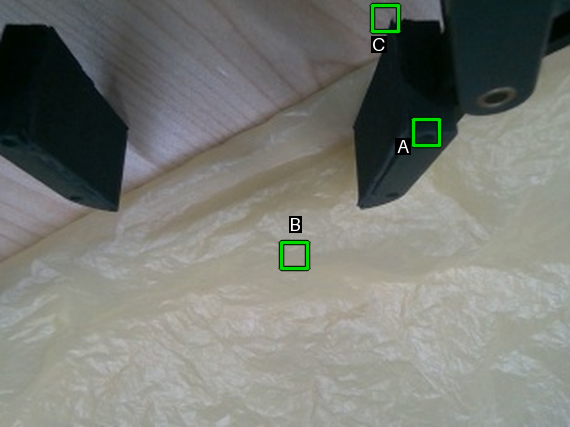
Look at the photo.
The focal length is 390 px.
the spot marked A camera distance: 6.3 cm.
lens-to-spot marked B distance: 12.8 cm.
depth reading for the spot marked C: 9.4 cm.
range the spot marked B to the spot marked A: 7.3 cm.
